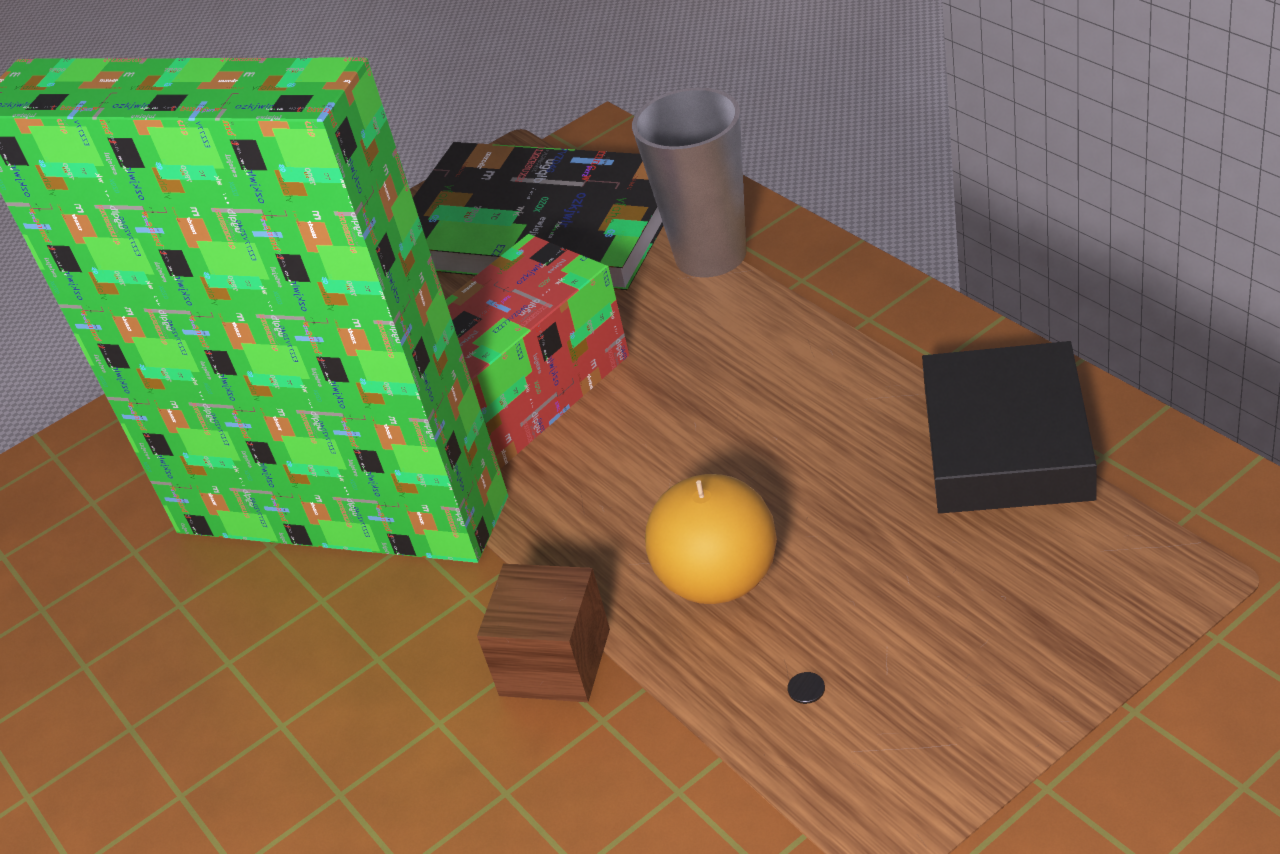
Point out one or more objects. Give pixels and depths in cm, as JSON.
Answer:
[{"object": "cup", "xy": [696, 176], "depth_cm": 102.6}, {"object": "box", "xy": [1008, 428], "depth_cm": 90.3}]

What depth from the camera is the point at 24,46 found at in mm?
3502

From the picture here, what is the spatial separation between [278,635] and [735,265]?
0.374 metres

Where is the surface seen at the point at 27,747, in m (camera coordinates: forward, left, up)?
(0.898, 0.323, -0.169)

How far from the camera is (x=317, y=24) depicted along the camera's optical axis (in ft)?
10.983

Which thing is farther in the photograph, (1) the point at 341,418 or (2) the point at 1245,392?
(2) the point at 1245,392

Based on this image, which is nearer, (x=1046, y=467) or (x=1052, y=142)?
(x=1046, y=467)

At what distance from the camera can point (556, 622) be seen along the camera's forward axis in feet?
2.727

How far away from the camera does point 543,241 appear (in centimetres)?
102.5

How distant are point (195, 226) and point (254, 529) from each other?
8.76 inches

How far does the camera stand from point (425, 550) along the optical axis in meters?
0.942

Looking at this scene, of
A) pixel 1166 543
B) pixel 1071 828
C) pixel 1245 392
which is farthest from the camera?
pixel 1245 392

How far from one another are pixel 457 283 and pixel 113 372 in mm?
281

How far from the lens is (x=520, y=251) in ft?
3.352

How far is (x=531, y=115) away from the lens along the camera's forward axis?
2.962m

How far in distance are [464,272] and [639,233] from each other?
0.123 meters

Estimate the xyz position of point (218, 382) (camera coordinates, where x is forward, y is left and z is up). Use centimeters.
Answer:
(89.0, 22.0, 2.3)

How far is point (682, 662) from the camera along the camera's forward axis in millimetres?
861
